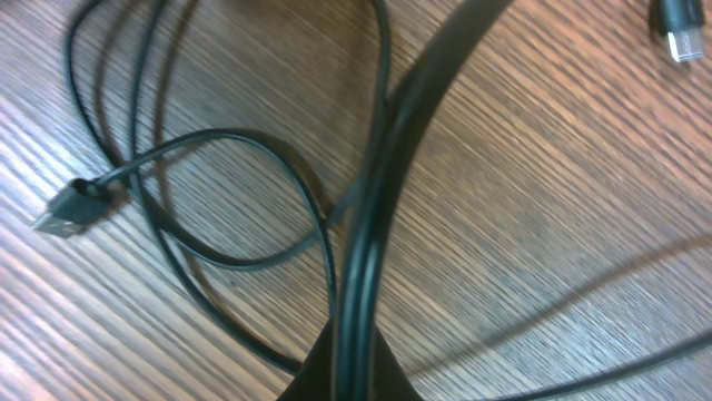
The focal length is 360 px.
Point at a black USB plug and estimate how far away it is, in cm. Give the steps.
Position in the image: (80, 205)
Edges: (59, 192), (83, 229)
Apparent size = sqrt((83 - 59)^2 + (229 - 192)^2) = 44 px
Real size ≈ 1.7 cm
Depth = focal length * real size / apparent size = 360 * 1.7 / 44 = 13.9 cm
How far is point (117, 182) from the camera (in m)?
0.137
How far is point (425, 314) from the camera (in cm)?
12.8
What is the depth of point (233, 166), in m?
0.130
